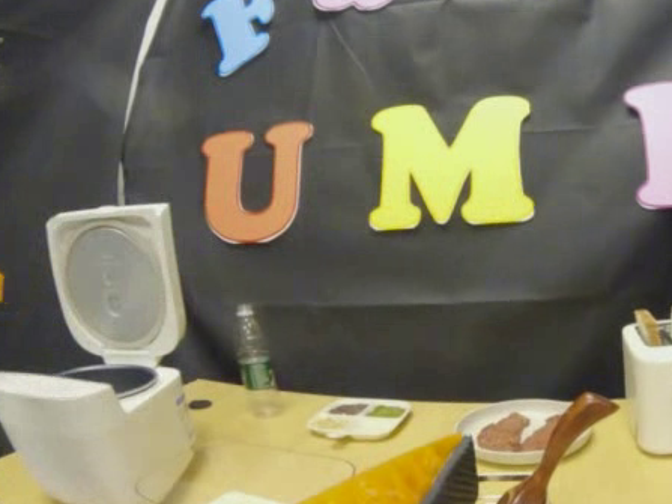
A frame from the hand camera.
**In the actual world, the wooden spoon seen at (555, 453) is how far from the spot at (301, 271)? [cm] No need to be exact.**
About 83 cm.

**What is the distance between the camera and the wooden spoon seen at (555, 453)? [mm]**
About 348 mm.

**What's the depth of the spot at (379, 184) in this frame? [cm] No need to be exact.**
About 105 cm.

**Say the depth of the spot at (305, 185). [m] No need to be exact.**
About 1.13 m.

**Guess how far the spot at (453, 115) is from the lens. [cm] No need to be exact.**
About 100 cm.

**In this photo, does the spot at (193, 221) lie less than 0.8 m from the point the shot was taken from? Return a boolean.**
False

